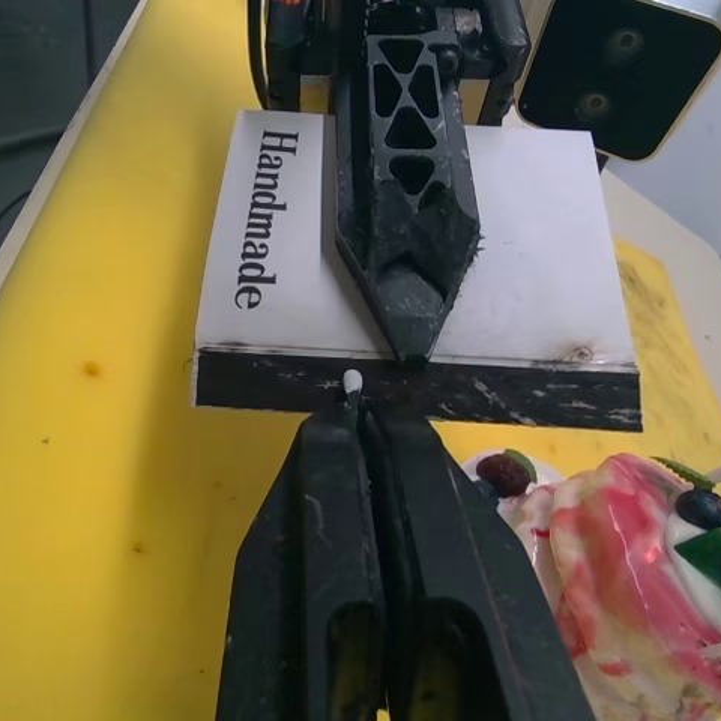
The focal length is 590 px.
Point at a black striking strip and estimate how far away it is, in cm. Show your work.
Pixel: (259, 382)
Edges: (197, 375), (638, 401)
Apparent size = sqrt((638 - 197)^2 + (401 - 375)^2) = 442 px
True size ≈ 8.2 cm
Depth = focal length * true size / apparent size = 590 * 8.2 / 442 = 10.9 cm
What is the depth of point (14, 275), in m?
0.19
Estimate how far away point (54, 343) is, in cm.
18.4
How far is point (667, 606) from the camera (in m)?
0.17
